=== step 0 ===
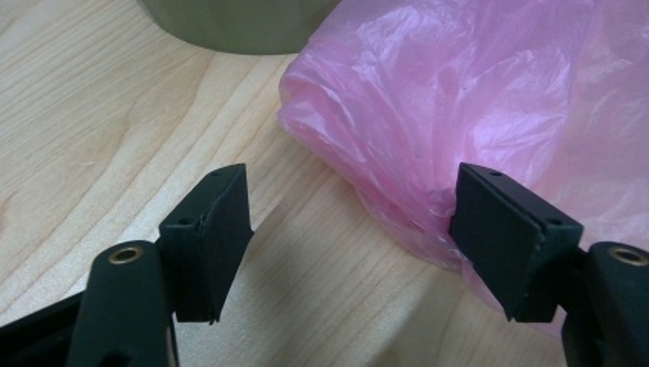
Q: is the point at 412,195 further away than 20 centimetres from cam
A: No.
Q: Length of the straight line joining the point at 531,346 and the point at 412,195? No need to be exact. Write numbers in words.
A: Five centimetres.
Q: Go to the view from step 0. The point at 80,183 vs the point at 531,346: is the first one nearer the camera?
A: No.
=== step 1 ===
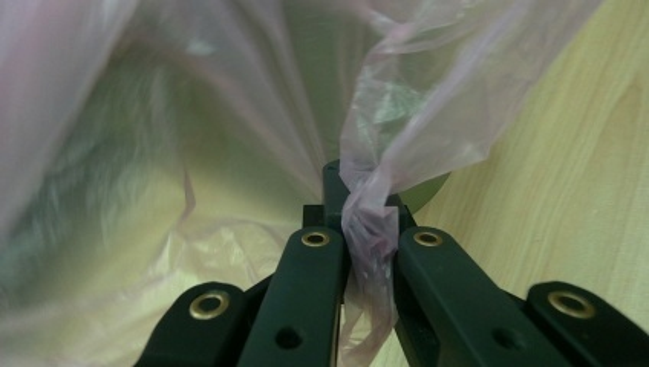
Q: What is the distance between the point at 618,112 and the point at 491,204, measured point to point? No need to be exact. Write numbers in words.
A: Nine centimetres.
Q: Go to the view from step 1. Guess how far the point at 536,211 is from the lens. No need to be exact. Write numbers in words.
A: Nineteen centimetres.
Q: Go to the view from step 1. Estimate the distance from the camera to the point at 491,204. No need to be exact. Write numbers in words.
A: Twenty centimetres.
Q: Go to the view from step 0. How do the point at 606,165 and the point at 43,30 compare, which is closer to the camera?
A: The point at 606,165.
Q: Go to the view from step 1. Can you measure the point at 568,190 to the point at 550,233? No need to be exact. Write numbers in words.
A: Three centimetres.
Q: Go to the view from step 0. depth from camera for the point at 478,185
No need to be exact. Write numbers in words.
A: Eight centimetres.
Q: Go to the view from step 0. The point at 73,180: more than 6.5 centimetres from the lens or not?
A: Yes.
